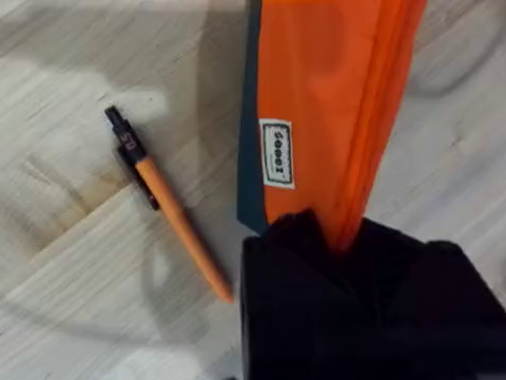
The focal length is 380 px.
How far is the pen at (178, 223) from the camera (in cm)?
23.8
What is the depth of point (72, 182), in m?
0.22
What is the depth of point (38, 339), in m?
0.24
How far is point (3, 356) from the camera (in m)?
0.23
